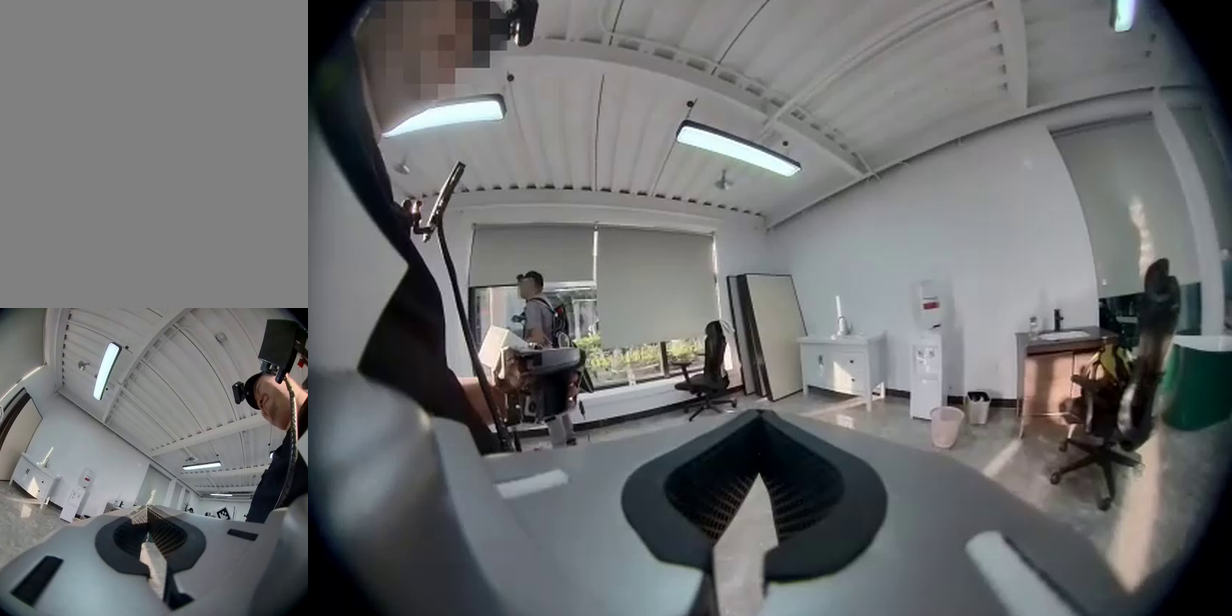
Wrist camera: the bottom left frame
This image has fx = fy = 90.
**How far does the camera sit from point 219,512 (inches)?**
roughly 11.7 inches

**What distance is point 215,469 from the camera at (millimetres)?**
roughly 3030 millimetres

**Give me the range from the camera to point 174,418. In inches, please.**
roughly 75.0 inches

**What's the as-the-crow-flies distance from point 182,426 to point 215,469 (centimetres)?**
roughly 216.8 centimetres

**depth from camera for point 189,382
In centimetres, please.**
roughly 116.9 centimetres

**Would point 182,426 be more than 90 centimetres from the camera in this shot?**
yes

